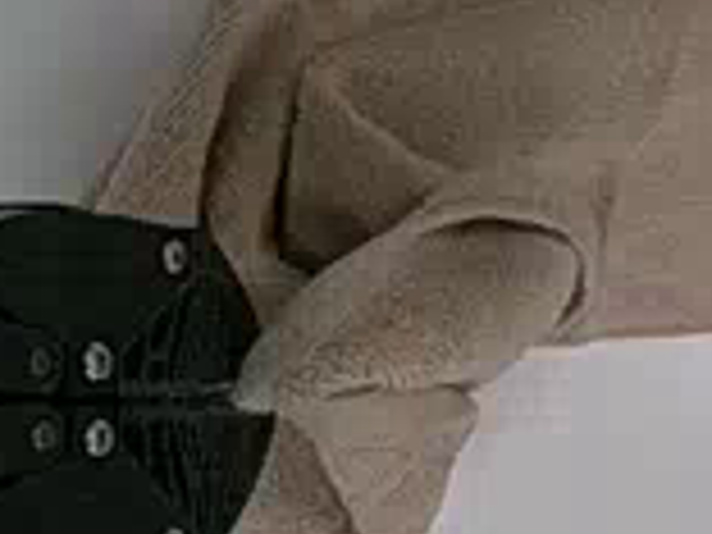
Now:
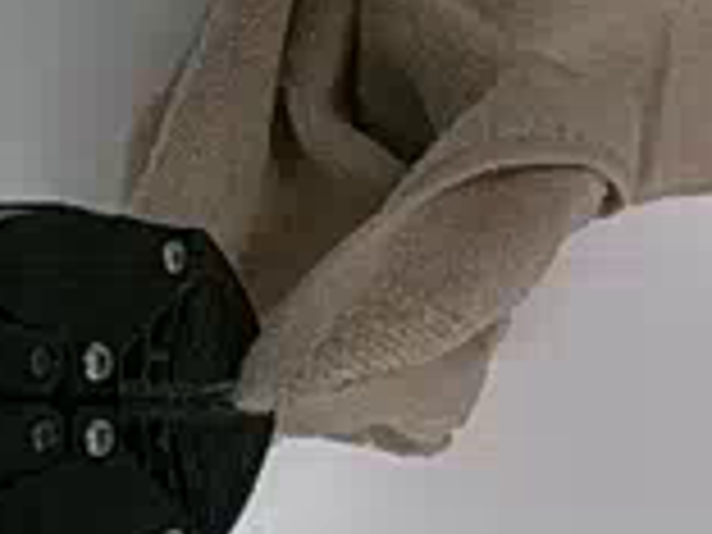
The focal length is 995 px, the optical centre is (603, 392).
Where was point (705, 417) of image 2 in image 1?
out of view
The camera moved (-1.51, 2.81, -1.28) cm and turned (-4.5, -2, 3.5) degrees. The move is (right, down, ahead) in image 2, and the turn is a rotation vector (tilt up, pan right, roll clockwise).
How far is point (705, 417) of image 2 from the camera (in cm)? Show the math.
Same point in image 1: out of view, so can't triangulate
Depth ≈ 50.1 cm
